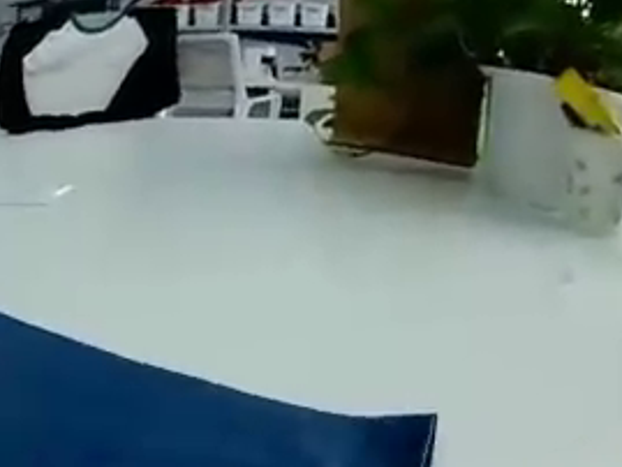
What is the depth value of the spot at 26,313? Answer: 20.6 centimetres.
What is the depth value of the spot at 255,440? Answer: 14.2 centimetres.
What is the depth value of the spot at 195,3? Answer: 469.8 centimetres.
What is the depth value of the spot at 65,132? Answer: 78.3 centimetres.
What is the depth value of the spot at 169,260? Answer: 27.4 centimetres.
